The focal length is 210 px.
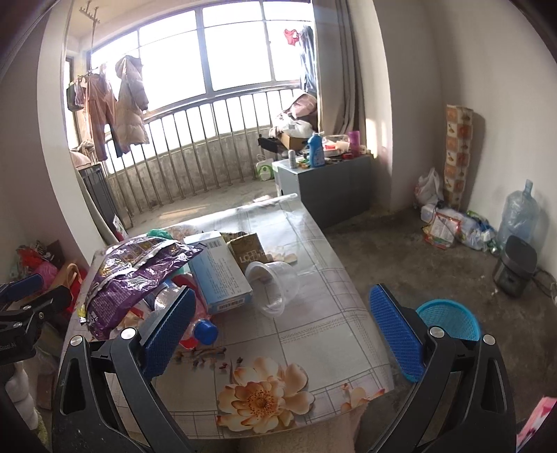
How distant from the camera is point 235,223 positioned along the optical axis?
1.830 feet

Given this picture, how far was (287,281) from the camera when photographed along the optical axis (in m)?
0.328

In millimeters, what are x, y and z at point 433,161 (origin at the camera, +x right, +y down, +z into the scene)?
(1120, -515, 1278)

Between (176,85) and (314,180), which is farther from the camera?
(176,85)

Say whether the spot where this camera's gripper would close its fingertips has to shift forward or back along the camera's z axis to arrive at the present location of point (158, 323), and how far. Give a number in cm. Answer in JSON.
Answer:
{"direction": "back", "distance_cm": 6.1}

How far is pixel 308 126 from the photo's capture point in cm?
156.1

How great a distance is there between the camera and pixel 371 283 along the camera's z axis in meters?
0.911

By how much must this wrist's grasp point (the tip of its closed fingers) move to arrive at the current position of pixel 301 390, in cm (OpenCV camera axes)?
(1.6, 15.4, 6.8)

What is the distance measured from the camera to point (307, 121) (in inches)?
61.81

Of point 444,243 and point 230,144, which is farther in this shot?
point 230,144

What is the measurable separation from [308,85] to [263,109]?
0.640m

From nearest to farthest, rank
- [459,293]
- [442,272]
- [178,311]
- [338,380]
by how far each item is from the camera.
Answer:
[178,311] < [338,380] < [459,293] < [442,272]

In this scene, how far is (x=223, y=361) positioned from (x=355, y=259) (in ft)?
3.105

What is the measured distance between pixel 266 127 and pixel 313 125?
872 millimetres

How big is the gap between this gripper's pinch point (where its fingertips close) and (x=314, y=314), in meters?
0.192

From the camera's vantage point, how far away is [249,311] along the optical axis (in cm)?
31.4

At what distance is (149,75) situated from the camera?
5.201 feet

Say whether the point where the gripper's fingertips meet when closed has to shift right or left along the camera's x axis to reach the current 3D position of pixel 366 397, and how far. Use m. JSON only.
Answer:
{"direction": "right", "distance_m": 0.090}

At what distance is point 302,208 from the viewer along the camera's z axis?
1.888 ft

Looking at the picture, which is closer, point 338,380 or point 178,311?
point 178,311

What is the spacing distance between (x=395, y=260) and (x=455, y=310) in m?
0.536

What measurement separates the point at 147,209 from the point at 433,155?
303.7cm

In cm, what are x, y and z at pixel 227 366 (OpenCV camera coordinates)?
(-8.0, 18.4, 23.4)

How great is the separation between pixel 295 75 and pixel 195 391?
291.3 cm

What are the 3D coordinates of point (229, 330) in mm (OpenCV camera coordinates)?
(-86, 152, 286)

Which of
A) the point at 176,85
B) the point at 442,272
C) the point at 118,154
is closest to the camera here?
the point at 442,272

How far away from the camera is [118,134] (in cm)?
126.9
